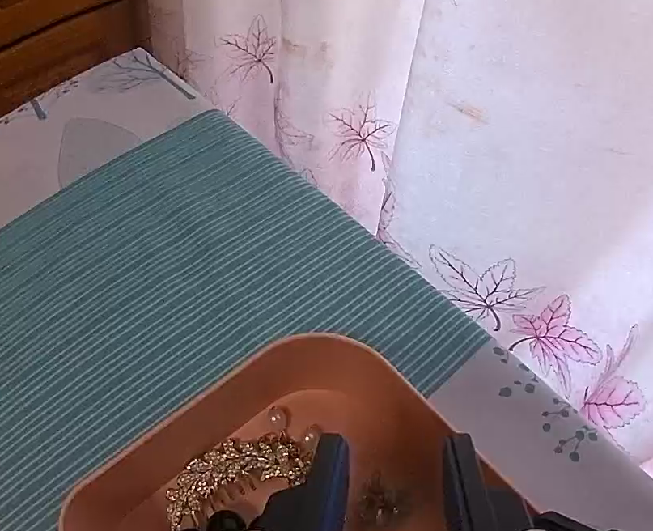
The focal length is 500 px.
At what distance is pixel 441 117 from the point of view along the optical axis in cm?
29.2

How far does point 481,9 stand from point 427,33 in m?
0.044

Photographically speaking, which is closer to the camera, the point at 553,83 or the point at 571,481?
the point at 571,481

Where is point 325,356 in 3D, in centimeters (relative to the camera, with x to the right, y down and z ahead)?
(-0.1, 3.4, 18.5)

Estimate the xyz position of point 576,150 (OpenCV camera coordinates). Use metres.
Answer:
(0.143, -0.070, 0.259)

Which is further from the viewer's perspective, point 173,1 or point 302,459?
point 173,1

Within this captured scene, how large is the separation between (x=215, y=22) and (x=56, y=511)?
52.6 centimetres

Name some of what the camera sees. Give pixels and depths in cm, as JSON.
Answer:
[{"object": "shallow peach plastic tray", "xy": [241, 403], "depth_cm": 18.2}]

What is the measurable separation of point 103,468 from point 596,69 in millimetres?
283

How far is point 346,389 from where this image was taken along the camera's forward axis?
20.2 cm

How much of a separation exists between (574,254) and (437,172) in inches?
4.55

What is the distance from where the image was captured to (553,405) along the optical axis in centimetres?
20.9

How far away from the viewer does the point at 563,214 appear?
11.76 inches

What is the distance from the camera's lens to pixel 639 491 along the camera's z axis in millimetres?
182

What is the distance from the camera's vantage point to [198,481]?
0.175 meters

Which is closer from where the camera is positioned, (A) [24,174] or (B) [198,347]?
(B) [198,347]

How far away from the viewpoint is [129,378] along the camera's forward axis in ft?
0.689

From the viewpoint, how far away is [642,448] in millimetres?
278
